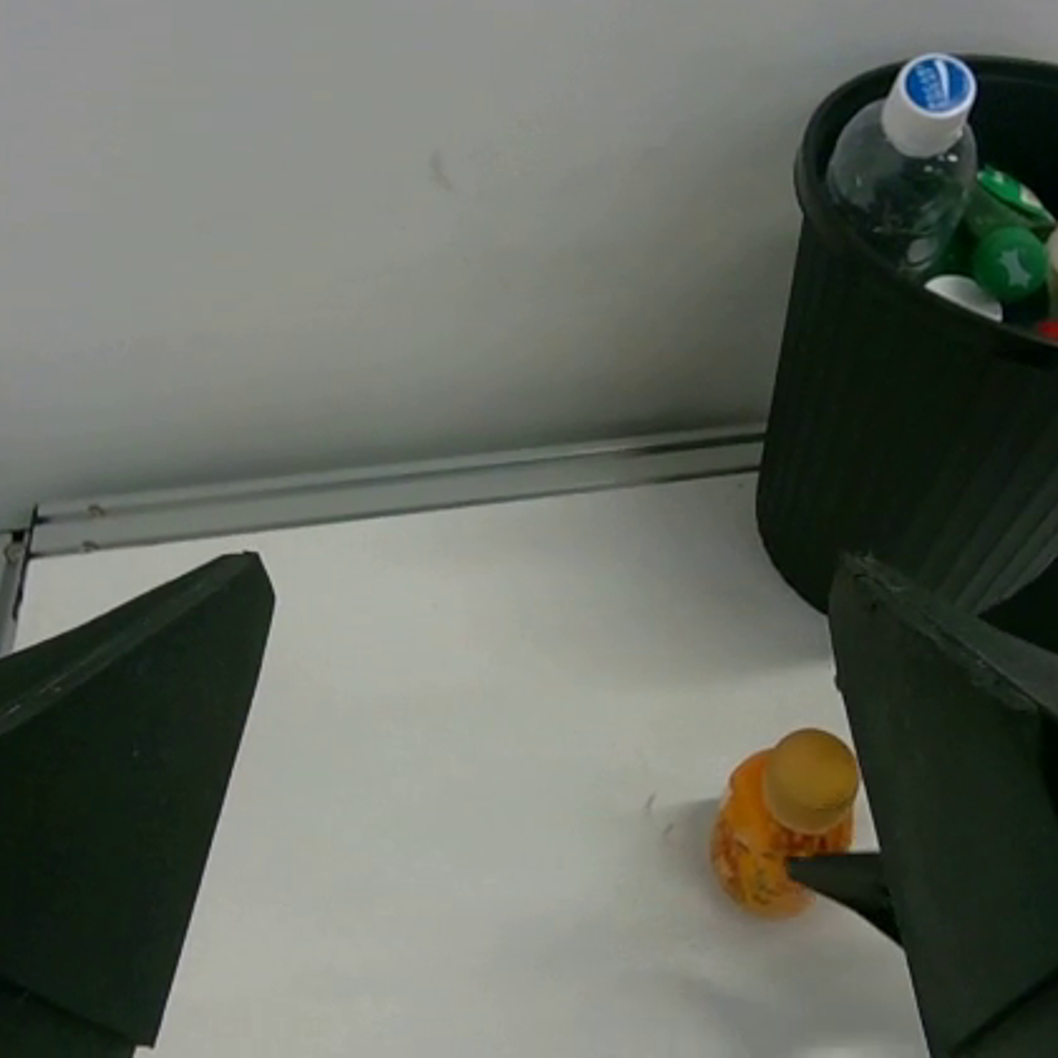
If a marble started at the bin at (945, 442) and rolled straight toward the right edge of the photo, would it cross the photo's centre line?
no
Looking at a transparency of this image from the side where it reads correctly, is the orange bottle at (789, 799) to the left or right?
right
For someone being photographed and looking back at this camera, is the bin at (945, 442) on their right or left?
left
